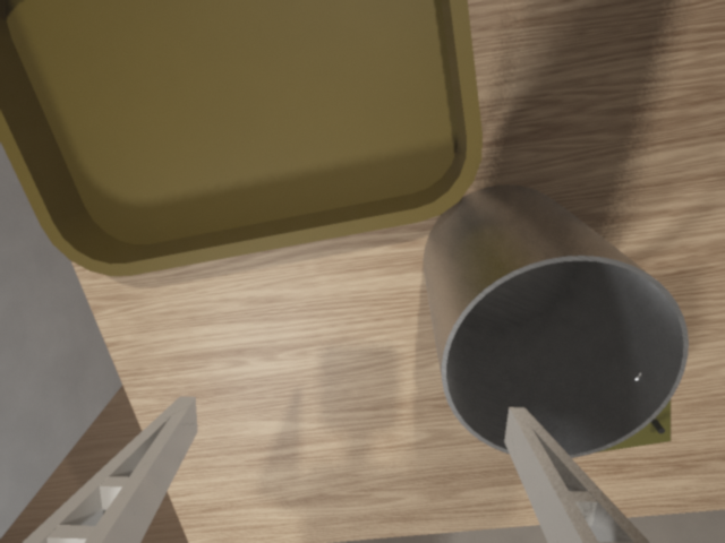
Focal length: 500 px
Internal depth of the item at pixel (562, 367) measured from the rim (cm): 11.4 cm
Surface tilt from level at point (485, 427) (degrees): 90°
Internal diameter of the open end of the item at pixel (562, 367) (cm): 9.5 cm
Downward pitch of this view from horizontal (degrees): 67°
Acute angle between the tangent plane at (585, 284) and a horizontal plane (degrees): 89°
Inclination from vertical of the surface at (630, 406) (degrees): 0°
